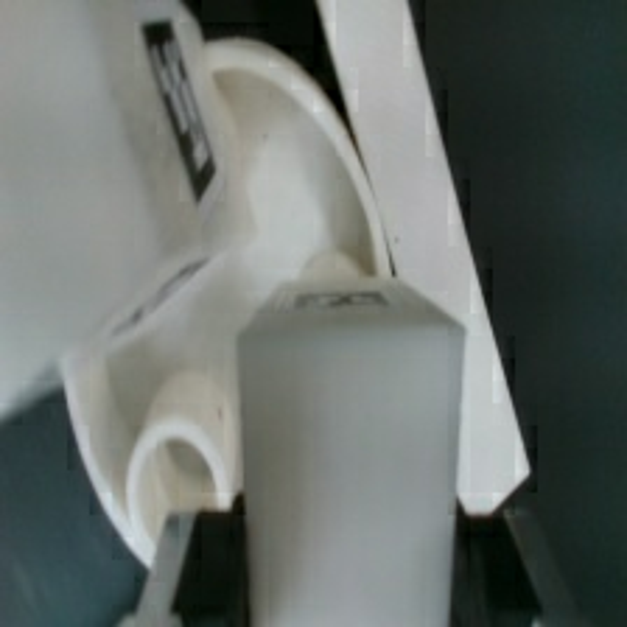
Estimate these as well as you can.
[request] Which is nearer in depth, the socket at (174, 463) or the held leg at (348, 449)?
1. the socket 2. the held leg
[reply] 2
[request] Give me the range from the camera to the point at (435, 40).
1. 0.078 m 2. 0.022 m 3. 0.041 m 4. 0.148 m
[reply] 4
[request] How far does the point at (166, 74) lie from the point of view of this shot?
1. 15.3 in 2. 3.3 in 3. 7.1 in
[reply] 2
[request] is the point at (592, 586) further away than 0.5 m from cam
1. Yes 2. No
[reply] 2
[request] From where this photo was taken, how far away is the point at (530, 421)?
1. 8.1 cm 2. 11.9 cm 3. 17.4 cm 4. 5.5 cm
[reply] 3
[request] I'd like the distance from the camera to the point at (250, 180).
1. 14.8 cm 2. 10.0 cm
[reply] 1
